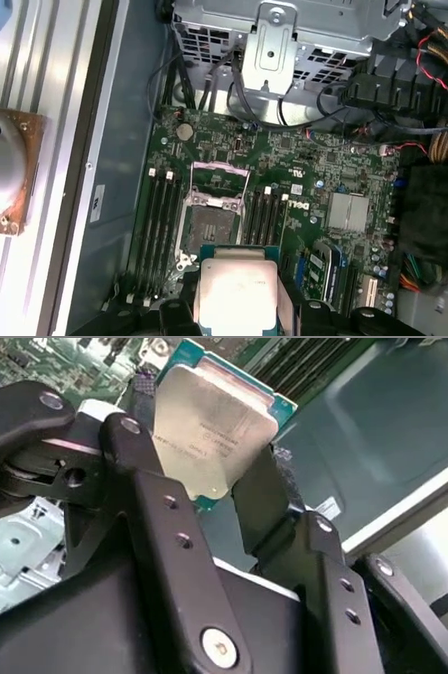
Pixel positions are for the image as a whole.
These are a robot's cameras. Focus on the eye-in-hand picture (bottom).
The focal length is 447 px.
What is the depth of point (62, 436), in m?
0.102
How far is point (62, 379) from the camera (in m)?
0.334
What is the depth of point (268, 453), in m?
0.147
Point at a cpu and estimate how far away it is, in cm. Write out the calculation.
Pixel: (211, 429)
Edges: (154, 395), (253, 459)
Size in the image = √((253 - 154)² + (459 - 395)²) = 118 px
True size ≈ 4.0 cm
Distance = focal length × true size / size in the image = 447 × 4.0 / 118 = 15.2 cm
